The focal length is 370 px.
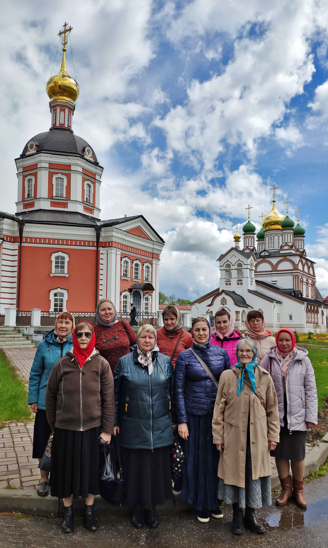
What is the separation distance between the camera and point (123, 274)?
77.4ft

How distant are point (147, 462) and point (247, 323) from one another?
1.81 metres

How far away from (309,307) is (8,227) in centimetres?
3458

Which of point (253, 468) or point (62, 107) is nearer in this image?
point (253, 468)

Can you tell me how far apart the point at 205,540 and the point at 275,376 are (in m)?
1.57

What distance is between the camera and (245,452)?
3.21 meters

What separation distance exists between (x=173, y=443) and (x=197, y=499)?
550mm

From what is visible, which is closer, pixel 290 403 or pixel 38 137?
pixel 290 403

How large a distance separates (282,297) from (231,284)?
19.1ft

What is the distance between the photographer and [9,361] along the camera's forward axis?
36.0ft

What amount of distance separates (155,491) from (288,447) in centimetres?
140

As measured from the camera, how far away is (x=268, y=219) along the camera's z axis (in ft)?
164

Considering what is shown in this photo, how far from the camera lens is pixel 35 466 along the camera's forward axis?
421cm

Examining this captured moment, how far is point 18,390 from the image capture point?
23.4 ft

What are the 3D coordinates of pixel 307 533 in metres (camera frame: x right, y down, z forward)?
(1.25, 2.25, 3.19)

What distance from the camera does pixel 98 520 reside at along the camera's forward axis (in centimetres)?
341

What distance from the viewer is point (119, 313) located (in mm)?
22500

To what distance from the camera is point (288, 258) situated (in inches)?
1822

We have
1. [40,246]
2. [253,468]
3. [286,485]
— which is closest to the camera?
[253,468]

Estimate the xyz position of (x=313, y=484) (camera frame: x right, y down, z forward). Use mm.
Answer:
(1708, 2394, 4180)

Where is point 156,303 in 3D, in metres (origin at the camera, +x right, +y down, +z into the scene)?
(-0.55, 2.05, 25.92)

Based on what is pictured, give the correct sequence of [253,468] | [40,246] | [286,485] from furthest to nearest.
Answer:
1. [40,246]
2. [286,485]
3. [253,468]

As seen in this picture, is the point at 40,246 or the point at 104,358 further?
the point at 40,246
